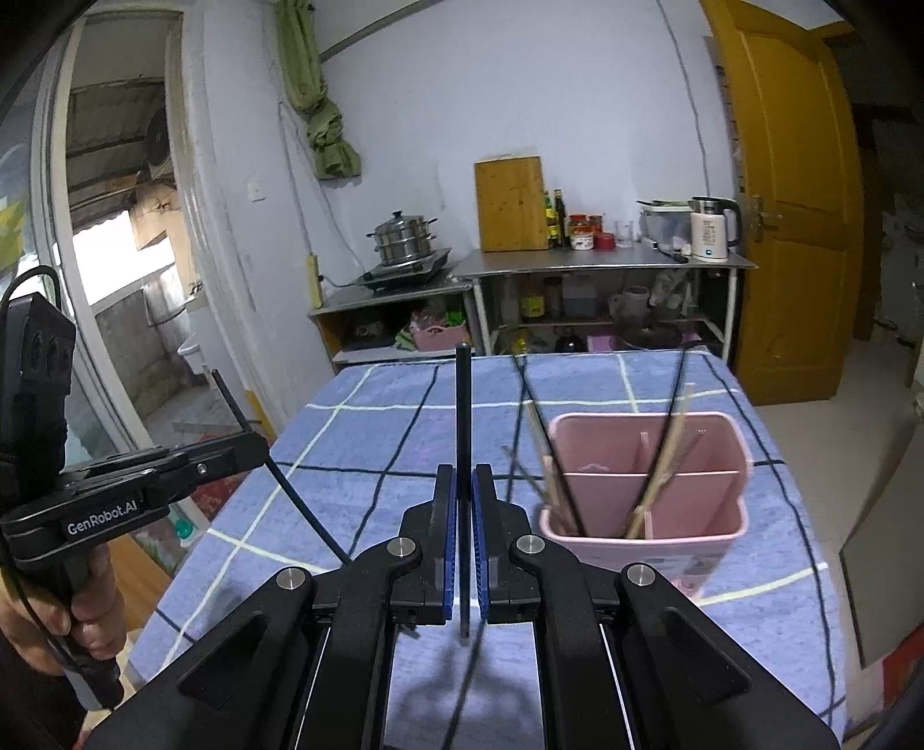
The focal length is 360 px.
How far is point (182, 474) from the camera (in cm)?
11.7
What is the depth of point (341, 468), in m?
0.48
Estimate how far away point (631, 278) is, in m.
1.46
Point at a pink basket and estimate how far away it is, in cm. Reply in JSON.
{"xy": [434, 340], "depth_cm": 140.8}
